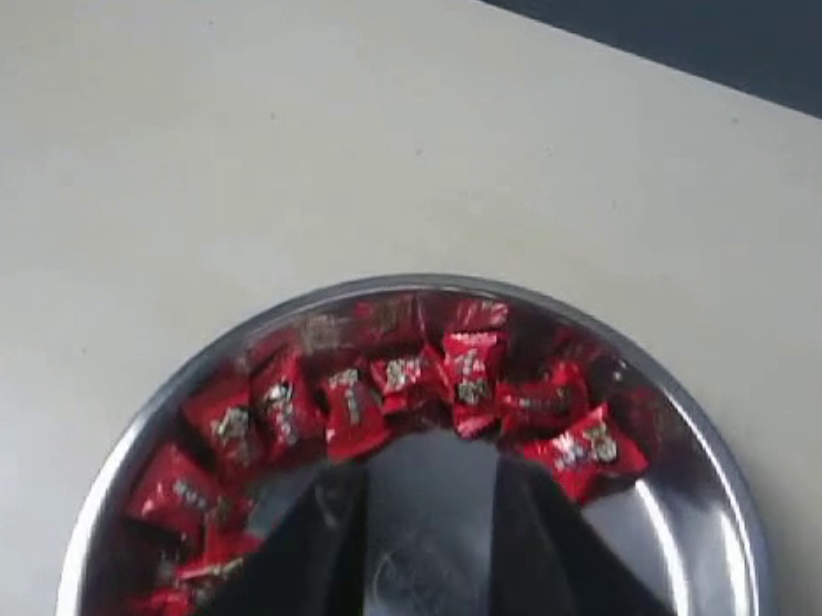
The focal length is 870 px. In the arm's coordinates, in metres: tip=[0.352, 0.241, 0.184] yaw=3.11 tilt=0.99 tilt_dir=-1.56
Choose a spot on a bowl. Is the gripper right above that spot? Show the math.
Bowl: at (722, 469)
Spot straight below the gripper: below the image
Offset right in the image ≈ 0.092 m
Offset up in the image ≈ 0.085 m
Image right, in the arm's axes = (cos(yaw), sin(yaw)) = (cos(3.11), sin(3.11)) = (-1.000, 0.032)
Image up, in the arm's axes = (-sin(yaw), cos(yaw)) = (-0.032, -1.000)
Move = offset right · image right + offset up · image up = 0.092 · (-1.000, 0.032) + 0.085 · (-0.032, -1.000) = (-0.095, -0.082) m
Target = tip + move = (0.352, 0.241) + (-0.095, -0.082) = (0.257, 0.159) m
Distance to move = √((-0.095)² + (-0.082)²) = 0.125 m
Lined up (within 0.02 m)? 0.125 ≥ 0.02, so no
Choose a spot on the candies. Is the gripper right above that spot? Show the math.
Candies: at (403, 388)
Spot straight below the gripper: below the image
Offset right in the image ≈ -0.023 m
Offset up in the image ≈ 0.131 m
Image right, in the arm's axes = (cos(yaw), sin(yaw)) = (cos(3.11), sin(3.11)) = (-1.000, 0.032)
Image up, in the arm's axes = (-sin(yaw), cos(yaw)) = (-0.032, -1.000)
Move = offset right · image right + offset up · image up = -0.023 · (-1.000, 0.032) + 0.131 · (-0.032, -1.000) = (0.019, -0.132) m
Target = tip + move = (0.352, 0.241) + (0.019, -0.132) = (0.371, 0.109) m
Distance to move = √(0.019² + (-0.132)²) = 0.133 m
Lined up (within 0.02 m)? 0.133 ≥ 0.02, so no
